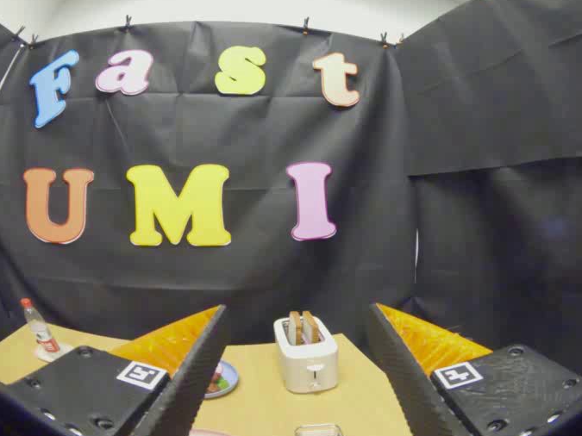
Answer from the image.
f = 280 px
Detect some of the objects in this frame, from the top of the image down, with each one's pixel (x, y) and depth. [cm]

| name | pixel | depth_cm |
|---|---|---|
| yellow letter | [334, 69] | 107.5 |
| pink letter | [127, 72] | 80.3 |
| yellow letter | [241, 73] | 96.8 |
| pink letter | [309, 177] | 98.4 |
| yellow letter | [200, 199] | 85.8 |
| white toaster | [304, 368] | 45.1 |

